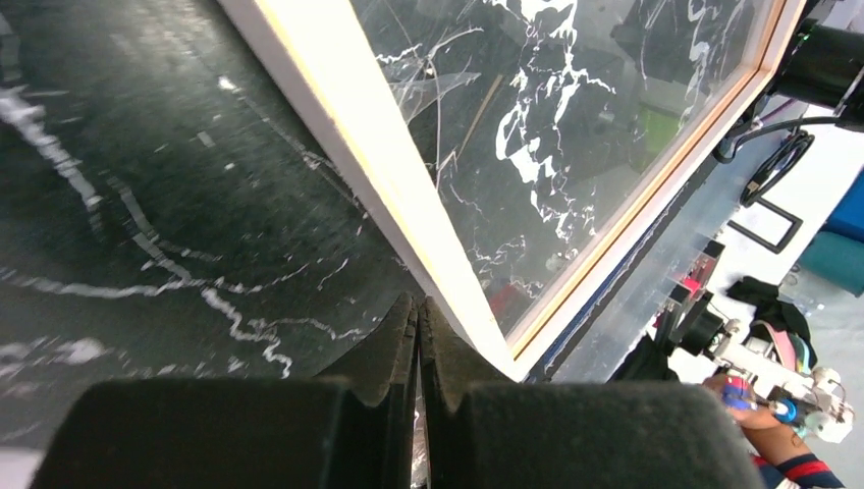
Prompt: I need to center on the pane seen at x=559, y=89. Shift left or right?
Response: Right.

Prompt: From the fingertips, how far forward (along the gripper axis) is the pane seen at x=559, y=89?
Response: 0.084 m more.

